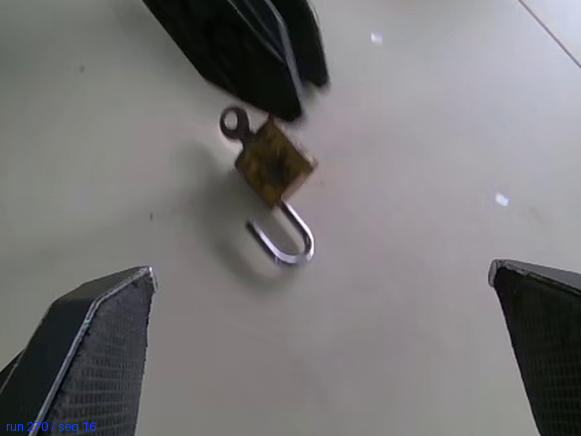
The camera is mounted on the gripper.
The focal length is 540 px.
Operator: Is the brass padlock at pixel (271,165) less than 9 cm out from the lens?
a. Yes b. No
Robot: b
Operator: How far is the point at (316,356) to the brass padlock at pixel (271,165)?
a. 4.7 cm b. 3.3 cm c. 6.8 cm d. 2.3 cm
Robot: c
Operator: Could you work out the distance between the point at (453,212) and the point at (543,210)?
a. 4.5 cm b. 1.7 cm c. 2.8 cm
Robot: a
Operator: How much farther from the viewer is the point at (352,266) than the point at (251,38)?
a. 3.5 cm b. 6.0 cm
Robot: b
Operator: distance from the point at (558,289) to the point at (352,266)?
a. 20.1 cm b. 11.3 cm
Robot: b
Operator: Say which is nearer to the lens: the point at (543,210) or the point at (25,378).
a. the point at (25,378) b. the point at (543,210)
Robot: a
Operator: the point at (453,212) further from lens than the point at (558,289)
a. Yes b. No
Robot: a
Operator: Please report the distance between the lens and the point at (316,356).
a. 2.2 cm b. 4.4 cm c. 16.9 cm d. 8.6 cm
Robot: c
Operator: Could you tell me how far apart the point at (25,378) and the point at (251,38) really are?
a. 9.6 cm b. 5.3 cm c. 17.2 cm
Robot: a
